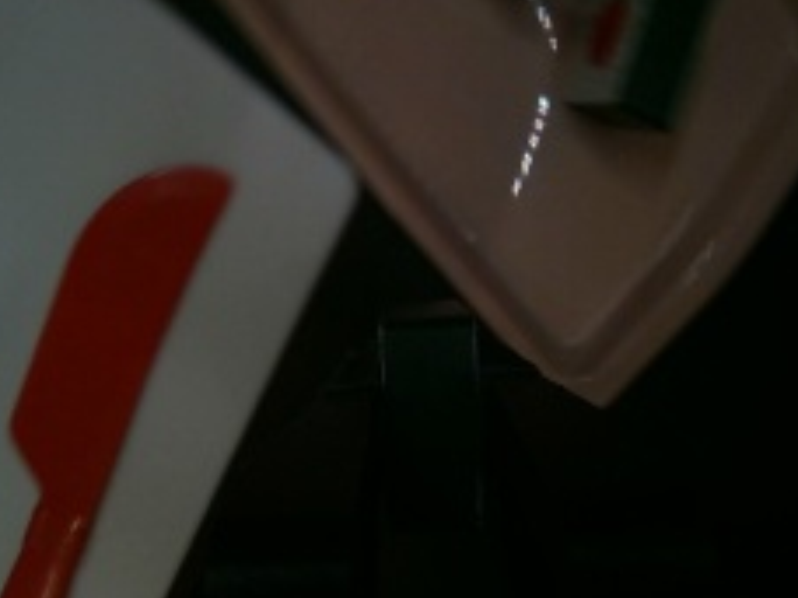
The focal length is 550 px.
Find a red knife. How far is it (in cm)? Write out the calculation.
Location: (127, 274)
Edges: (16, 410), (117, 450)
Size in the image = √((117 − 16)² + (450 − 410)²) = 109 px
True size ≈ 4.2 cm
Distance = focal length × true size ÷ size in the image = 550 × 4.2 ÷ 109 = 21.2 cm
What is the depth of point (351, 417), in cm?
10.0
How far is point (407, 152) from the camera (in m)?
0.195
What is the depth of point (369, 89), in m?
0.192
